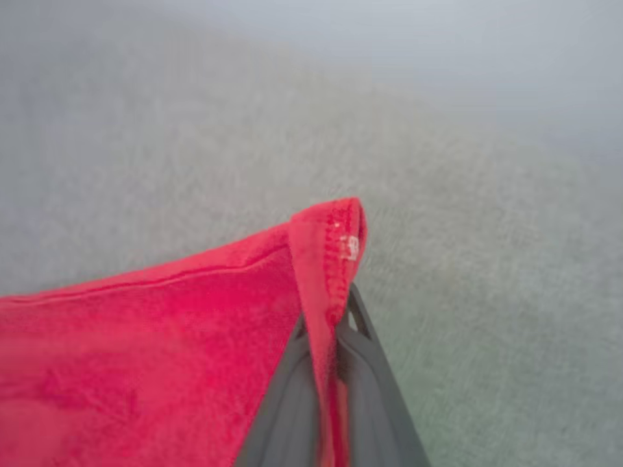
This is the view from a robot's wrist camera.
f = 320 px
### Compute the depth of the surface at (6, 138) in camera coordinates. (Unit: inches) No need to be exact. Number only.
9

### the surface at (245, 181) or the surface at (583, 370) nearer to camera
surface at (583, 370)

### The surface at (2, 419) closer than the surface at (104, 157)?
Yep.

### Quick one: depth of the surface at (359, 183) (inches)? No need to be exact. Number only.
8

